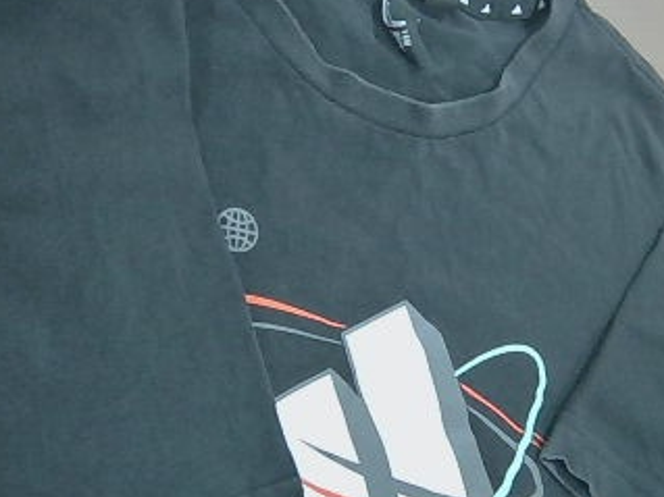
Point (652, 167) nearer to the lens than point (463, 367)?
no
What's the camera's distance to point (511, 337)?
43.7 centimeters
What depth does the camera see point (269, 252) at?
38.3 centimeters
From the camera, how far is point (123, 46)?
35.8 centimeters
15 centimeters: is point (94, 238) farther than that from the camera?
yes
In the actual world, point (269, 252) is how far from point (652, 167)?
24.4 centimeters
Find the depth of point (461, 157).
44.6 centimeters
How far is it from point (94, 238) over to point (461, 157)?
18.0 centimeters
